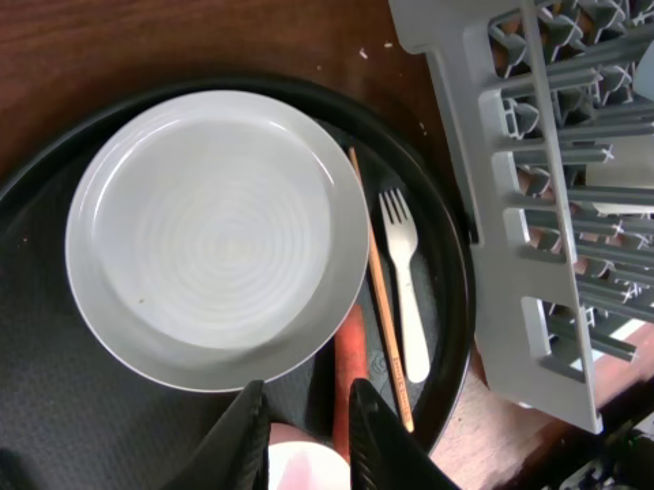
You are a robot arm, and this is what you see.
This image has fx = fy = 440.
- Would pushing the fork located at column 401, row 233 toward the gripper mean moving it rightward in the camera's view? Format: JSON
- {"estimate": "no"}
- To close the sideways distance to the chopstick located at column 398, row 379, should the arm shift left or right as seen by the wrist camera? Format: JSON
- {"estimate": "right"}
